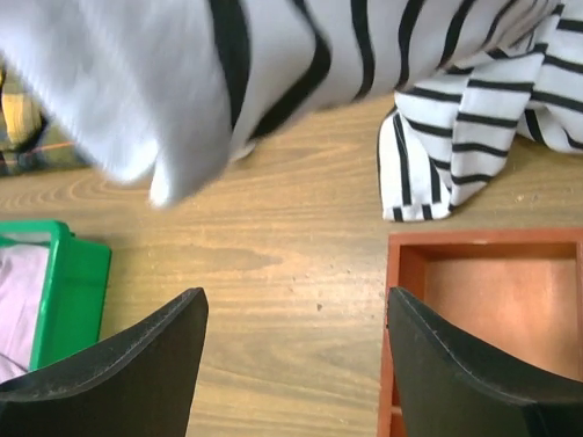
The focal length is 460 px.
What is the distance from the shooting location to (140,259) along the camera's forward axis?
16.48 inches

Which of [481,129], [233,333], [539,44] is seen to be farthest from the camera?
[233,333]

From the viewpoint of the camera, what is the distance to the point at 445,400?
82 mm

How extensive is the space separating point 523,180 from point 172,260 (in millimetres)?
280

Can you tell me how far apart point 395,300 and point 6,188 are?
0.602 metres

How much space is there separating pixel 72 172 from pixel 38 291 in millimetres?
132

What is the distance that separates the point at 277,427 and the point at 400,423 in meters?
0.109

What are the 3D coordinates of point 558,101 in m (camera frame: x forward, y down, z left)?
(0.218, -0.057, -0.130)

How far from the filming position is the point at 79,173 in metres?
0.502

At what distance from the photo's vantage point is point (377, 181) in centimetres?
30.2

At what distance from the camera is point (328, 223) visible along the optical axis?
316 mm

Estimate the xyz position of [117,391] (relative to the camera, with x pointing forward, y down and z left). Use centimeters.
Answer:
(8.4, 3.2, 3.2)

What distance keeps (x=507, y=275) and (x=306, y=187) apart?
0.150 meters

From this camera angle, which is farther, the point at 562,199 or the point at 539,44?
the point at 562,199

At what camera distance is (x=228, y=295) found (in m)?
0.352

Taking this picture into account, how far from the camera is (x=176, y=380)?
0.118m

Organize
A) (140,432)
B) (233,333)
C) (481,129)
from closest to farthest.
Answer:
(140,432) < (481,129) < (233,333)

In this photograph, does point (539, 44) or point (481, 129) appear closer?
point (539, 44)

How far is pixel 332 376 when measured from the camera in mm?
290

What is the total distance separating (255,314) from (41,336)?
18.1cm

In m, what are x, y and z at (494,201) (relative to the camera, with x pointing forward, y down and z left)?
(0.257, -0.010, -0.117)

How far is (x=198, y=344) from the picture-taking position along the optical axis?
140 millimetres
